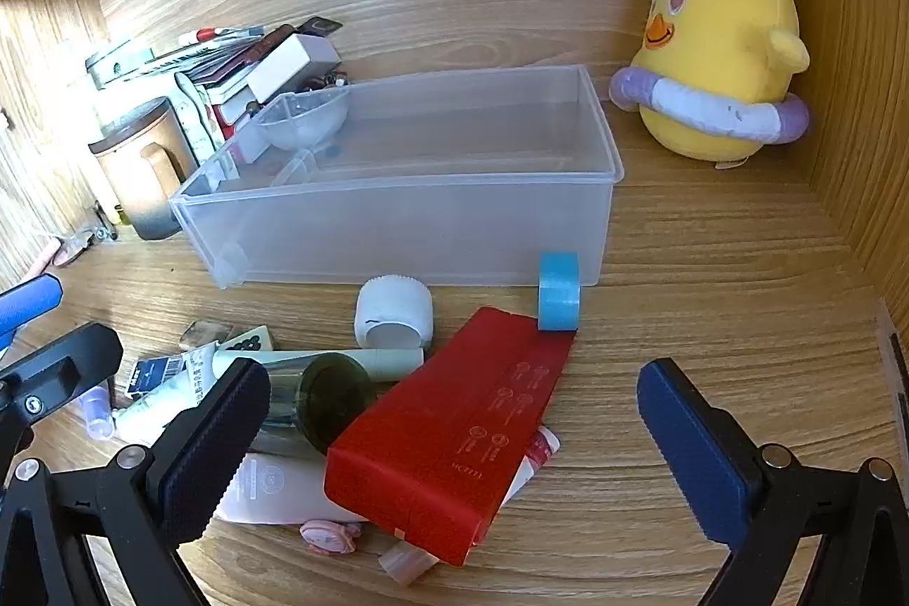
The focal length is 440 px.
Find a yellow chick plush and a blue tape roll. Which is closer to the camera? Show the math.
Yellow chick plush: at (716, 61), depth: about 22.7 cm
Blue tape roll: at (557, 265), depth: about 19.6 cm
Depths: 19.6 < 22.7
Closer to the camera: blue tape roll
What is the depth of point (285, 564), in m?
0.133
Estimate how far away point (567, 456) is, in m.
0.159
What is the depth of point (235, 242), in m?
0.247
